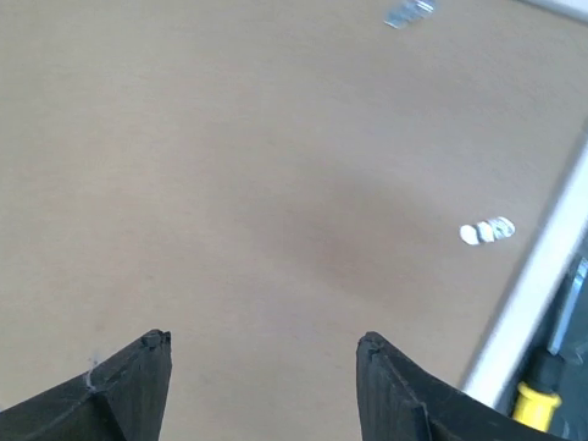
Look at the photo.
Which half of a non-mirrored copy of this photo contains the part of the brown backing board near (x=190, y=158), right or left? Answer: left
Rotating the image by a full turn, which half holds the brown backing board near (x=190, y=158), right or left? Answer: left
